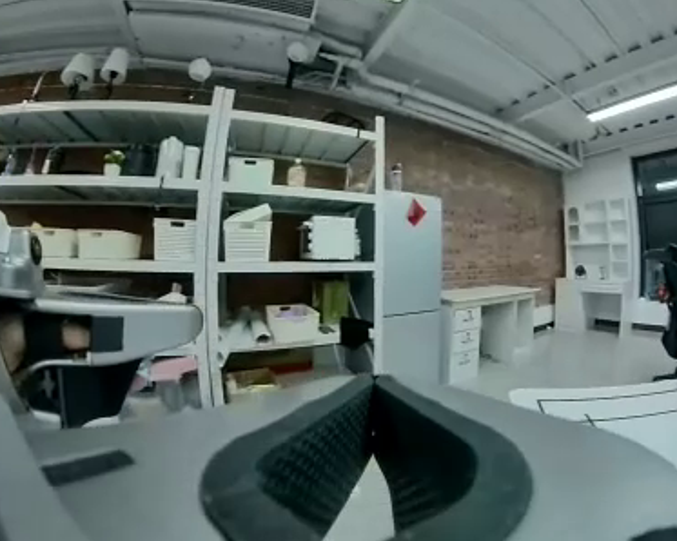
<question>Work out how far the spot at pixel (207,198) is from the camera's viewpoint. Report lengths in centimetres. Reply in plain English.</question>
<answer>Seen from the camera, the spot at pixel (207,198) lies at a depth of 131.8 centimetres.</answer>
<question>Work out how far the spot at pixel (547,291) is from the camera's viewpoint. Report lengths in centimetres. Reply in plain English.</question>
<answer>Seen from the camera, the spot at pixel (547,291) lies at a depth of 319.4 centimetres.</answer>
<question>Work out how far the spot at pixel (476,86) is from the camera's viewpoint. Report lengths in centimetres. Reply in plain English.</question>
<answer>Seen from the camera, the spot at pixel (476,86) lies at a depth of 219.2 centimetres.</answer>
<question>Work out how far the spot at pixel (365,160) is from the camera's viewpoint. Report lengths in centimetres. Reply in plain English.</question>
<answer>Seen from the camera, the spot at pixel (365,160) lies at a depth of 220.8 centimetres.</answer>
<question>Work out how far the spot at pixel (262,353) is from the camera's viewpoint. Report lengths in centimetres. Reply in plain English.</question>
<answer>Seen from the camera, the spot at pixel (262,353) lies at a depth of 196.2 centimetres.</answer>
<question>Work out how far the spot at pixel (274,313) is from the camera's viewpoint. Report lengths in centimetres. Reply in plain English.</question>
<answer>Seen from the camera, the spot at pixel (274,313) lies at a depth of 164.0 centimetres.</answer>
